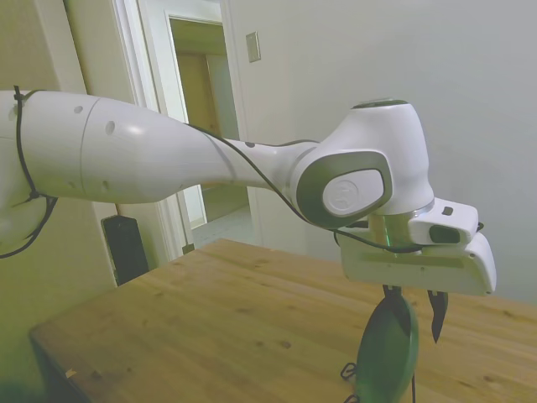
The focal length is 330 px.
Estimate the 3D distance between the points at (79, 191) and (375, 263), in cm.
38.2
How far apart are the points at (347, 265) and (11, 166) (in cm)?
42.8
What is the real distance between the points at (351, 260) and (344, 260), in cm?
1.1
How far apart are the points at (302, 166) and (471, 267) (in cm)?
23.5
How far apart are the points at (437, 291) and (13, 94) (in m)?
0.532
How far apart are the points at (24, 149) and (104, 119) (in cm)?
7.5
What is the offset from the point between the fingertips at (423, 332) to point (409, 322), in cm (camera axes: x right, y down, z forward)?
-1.3, -0.9, 1.6
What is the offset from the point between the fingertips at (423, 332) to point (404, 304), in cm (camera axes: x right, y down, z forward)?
-2.7, -4.2, 0.2
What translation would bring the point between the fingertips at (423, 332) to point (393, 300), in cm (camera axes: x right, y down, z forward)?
-4.7, -4.9, -0.5
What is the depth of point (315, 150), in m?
0.378
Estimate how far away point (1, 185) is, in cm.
30.5
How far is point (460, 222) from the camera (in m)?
0.376
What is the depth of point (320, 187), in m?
0.352
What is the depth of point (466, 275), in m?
0.399
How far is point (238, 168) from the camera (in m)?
0.452
